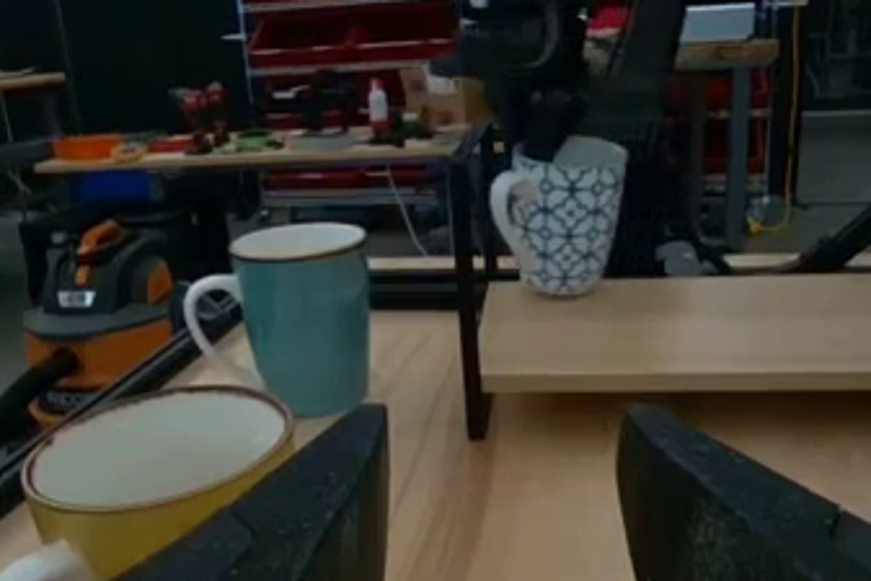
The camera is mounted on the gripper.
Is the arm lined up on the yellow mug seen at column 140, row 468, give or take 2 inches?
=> no
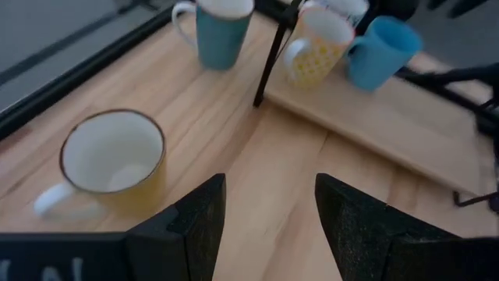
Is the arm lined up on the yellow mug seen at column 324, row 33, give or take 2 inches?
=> no
